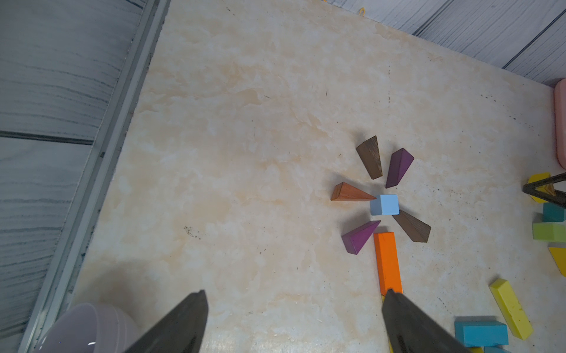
(1) I'd like the distance from the camera to the orange bar.
Solution: 30.8cm
(2) How far should you strafe to line up with the light-blue cube at (384, 206)?
Solution: 14.4cm to the right
(3) Left or right: which way must the jaws travel to line up with the orange bar?
Solution: right
(4) how far forward along the gripper's pointing direction is the light-blue cube at (384, 206) relative to the finger tips
Solution: 19.5cm
